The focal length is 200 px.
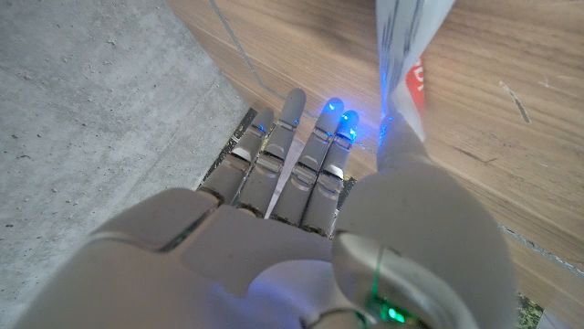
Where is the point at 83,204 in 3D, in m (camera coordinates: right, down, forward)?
(-0.543, 0.078, 0.525)

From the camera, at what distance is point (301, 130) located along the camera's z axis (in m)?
0.561

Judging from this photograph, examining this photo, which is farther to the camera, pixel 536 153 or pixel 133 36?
pixel 133 36

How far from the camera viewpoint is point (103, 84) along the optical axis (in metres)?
0.439

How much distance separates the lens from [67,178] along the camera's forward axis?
0.474m

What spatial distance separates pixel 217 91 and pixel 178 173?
288mm

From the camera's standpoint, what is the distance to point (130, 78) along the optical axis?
47.0cm

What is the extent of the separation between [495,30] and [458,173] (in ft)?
0.559

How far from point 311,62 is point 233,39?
0.195m

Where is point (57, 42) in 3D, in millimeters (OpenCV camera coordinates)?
(-423, -212, 366)

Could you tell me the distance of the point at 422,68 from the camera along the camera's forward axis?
165mm

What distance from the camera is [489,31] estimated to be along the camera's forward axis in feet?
0.387

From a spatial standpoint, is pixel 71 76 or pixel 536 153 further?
pixel 71 76

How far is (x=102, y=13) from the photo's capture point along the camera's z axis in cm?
38.8

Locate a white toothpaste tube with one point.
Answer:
[404, 63]

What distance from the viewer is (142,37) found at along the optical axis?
0.450 m

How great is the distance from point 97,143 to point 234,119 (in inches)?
15.52
